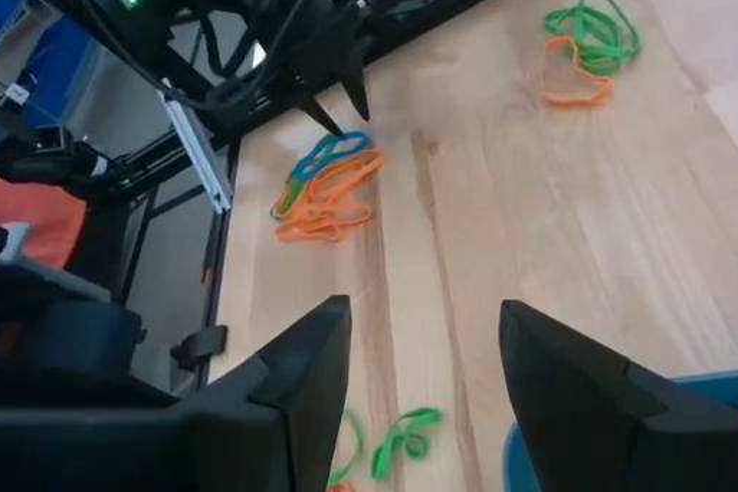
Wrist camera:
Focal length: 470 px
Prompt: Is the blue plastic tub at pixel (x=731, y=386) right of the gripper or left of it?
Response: Should be right.

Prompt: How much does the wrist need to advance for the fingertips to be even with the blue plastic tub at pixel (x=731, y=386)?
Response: The blue plastic tub at pixel (x=731, y=386): 4.8 cm.

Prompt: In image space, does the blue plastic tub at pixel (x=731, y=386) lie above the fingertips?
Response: No.

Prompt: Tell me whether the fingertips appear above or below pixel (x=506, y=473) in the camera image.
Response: In the camera image, the fingertips are above pixel (x=506, y=473).

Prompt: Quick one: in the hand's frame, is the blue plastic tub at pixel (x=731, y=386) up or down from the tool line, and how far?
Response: Shift 5.9 cm down.

